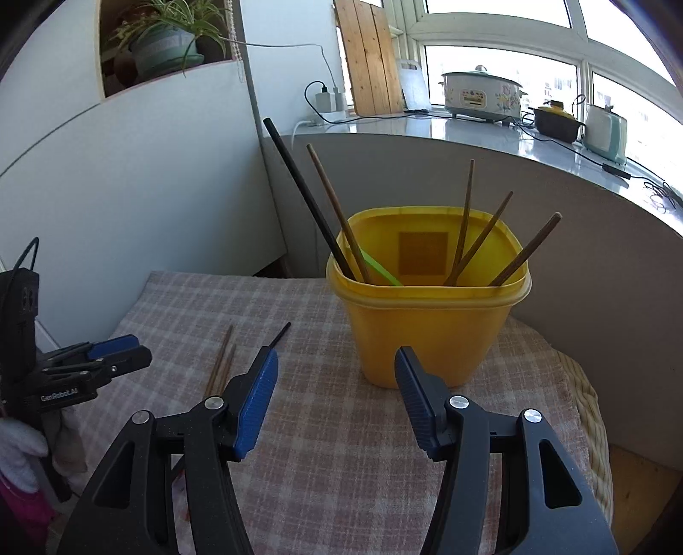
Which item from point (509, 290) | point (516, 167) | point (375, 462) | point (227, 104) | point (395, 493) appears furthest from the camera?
point (227, 104)

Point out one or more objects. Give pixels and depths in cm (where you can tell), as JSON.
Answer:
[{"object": "toaster", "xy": [603, 132]}, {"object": "yellow tub", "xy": [431, 316], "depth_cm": 15.2}, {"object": "dark pot", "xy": [555, 121]}, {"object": "green utensil", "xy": [378, 266], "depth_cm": 21.6}, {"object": "potted plant", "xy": [167, 43]}, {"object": "slow cooker", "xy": [482, 96], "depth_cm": 50.1}]

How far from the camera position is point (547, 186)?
21.2 centimetres

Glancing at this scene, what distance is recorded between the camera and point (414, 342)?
0.578 feet

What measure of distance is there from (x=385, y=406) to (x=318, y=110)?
63.8 cm

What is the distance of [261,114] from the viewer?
47.3cm

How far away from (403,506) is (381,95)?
0.95m

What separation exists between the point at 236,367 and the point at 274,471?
5.19 inches

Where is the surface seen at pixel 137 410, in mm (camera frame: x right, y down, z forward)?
(-250, 158, 230)

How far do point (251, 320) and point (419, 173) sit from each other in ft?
0.99

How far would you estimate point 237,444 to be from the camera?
62 mm

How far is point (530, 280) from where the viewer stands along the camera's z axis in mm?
141

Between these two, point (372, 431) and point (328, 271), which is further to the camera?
point (372, 431)

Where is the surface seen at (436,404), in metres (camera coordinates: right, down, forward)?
(0.031, 0.038, 0.073)

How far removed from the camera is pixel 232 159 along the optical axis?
48.3 centimetres

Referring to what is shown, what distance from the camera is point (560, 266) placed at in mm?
241

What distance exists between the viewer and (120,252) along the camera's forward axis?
0.37m

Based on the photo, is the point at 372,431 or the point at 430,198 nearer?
the point at 372,431
